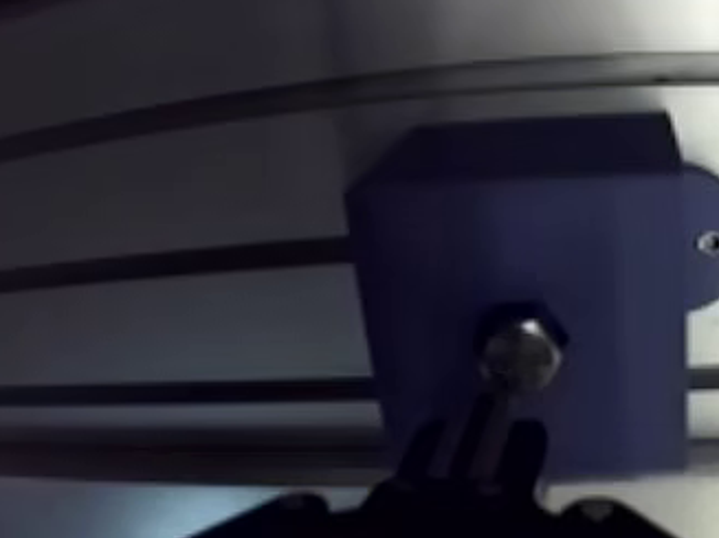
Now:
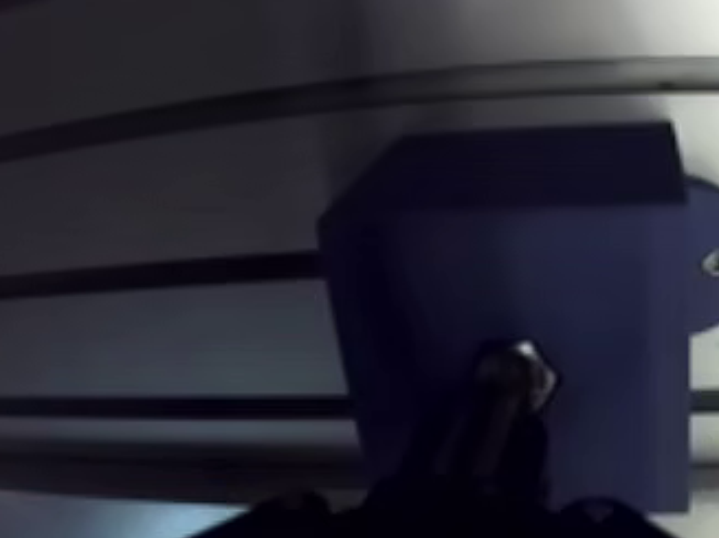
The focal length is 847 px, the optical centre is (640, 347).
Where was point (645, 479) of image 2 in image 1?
[645, 451]
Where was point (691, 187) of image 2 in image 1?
[686, 172]
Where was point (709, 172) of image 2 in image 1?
[702, 159]
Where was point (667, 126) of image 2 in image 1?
[663, 115]
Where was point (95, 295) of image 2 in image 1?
[117, 285]
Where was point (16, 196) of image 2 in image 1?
[41, 191]
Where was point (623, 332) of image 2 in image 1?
[622, 301]
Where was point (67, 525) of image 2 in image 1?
[86, 512]
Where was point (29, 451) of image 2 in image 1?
[49, 440]
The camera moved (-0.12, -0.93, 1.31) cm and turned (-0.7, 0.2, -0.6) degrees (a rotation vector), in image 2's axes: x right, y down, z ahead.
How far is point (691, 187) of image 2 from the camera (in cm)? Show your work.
Match in image 1: (686, 172)
Lens distortion: small
With the camera's turn undone = (686, 172) rotated by (0.7, -0.2, 0.6) degrees = (685, 162)
Shift in y = 162 - 187 = -25 px
Pixels from centre = 162 - 347 = -185 px
Depth = (focal length × move down - pixels from centre × move ahead) / shift = (847 × (-0.93) - (-185) × 1.31) / (-25) = (-787.71 - (-242.35)) / (-25) = -545.36 / (-25) = 21.8 cm
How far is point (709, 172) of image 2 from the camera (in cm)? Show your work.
Match in image 1: (702, 159)
Lens distortion: small
With the camera's turn undone = (702, 159) rotated by (0.7, -0.2, 0.6) degrees = (701, 149)
Shift in y = 149 - 172 = -23 px
Pixels from centre = 149 - 347 = -198 px
Depth = (focal length × move down - pixels from centre × move ahead) / shift = (847 × (-0.93) - (-198) × 1.31) / (-23) = (-787.71 - (-259.38)) / (-23) = -528.33 / (-23) = 23.0 cm
